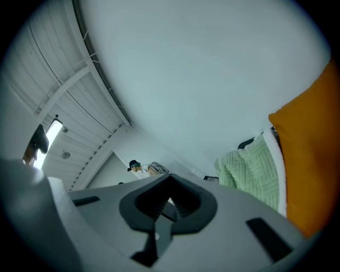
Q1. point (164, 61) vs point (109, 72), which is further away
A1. That would be point (109, 72).

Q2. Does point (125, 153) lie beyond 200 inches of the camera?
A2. no

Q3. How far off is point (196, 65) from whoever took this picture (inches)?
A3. Close to 10.8 inches.

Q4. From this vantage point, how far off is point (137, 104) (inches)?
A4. It's roughly 38.9 inches from the lens.

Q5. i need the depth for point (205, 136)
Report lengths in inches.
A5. Approximately 24.4 inches.

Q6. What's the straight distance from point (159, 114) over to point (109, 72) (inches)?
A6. Looks like 36.9 inches.

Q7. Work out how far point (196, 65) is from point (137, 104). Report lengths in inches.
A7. My estimate is 36.1 inches.

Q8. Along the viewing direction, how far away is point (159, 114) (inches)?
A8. The depth is 32.6 inches.

